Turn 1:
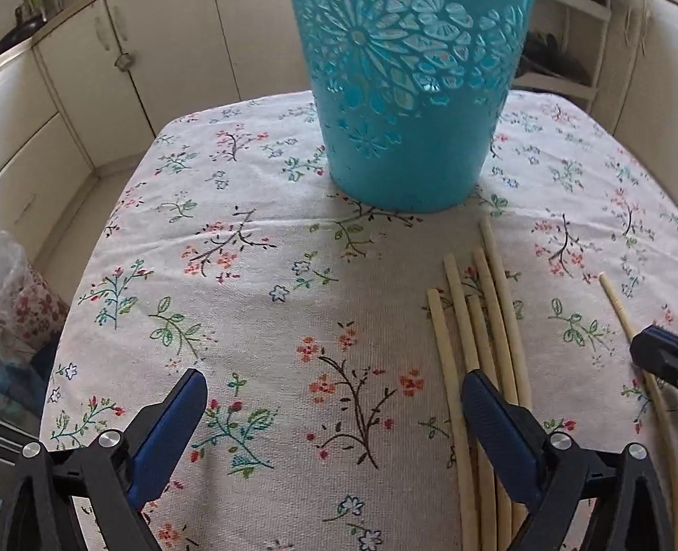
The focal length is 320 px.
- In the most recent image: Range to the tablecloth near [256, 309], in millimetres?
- 143mm
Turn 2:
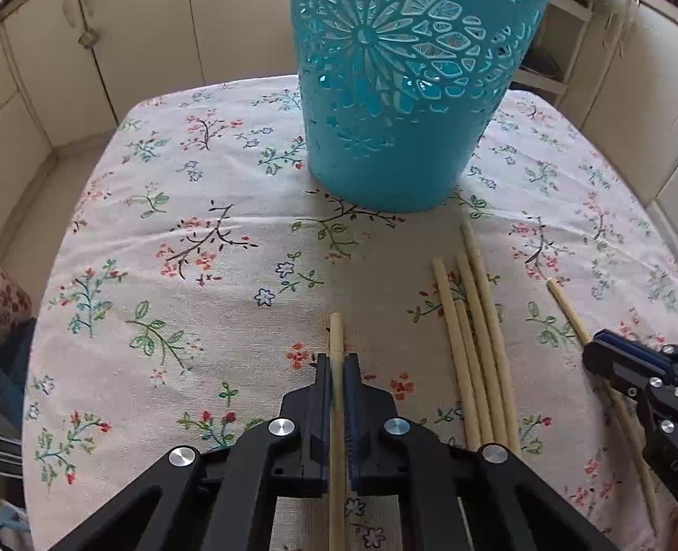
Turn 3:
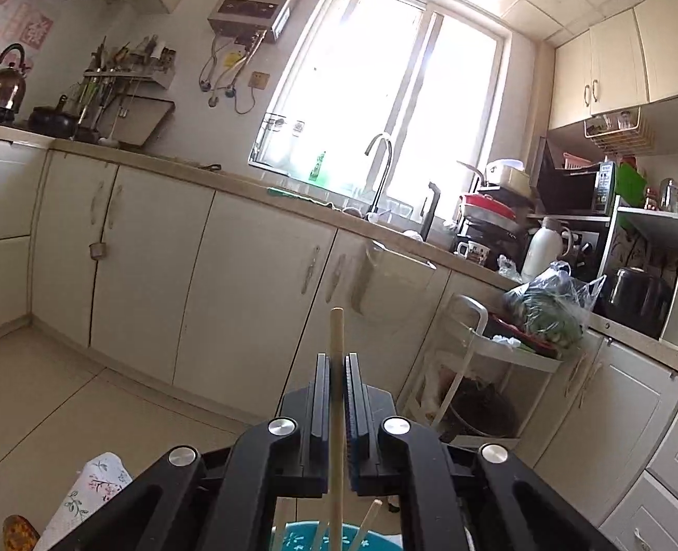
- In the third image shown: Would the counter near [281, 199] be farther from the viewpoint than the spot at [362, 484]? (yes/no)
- yes
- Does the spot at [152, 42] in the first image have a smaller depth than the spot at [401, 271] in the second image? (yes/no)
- no
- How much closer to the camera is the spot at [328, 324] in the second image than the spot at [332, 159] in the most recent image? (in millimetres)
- 1261mm
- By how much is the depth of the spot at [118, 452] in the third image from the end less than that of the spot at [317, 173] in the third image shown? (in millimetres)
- 1340mm
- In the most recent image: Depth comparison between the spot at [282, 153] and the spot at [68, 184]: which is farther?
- the spot at [282, 153]
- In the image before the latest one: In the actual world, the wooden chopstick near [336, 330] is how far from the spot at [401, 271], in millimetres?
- 46mm
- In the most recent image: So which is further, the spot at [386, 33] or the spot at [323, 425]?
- the spot at [386, 33]
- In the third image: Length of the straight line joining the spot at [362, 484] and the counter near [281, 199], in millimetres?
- 846mm
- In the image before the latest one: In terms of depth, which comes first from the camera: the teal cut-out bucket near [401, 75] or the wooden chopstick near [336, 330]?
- the teal cut-out bucket
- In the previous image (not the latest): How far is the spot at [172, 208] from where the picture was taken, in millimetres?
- 169mm
